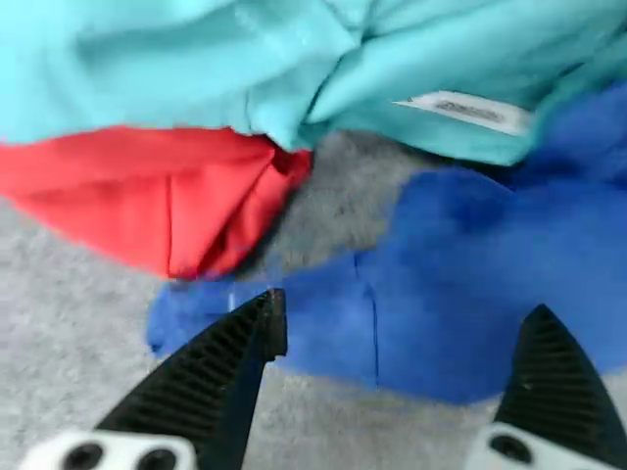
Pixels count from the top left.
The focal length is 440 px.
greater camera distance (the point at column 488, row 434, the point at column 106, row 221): The point at column 106, row 221.
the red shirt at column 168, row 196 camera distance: 186 mm.
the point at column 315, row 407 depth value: 224 mm.
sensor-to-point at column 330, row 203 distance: 189 mm.
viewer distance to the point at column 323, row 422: 227 mm.
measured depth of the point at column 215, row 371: 95 mm.
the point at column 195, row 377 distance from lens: 93 mm.
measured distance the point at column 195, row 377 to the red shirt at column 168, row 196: 108 mm.
